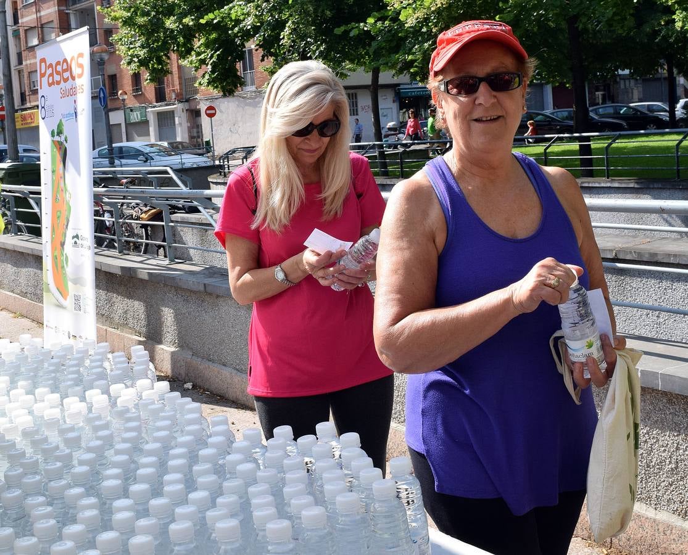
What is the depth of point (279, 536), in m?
1.566
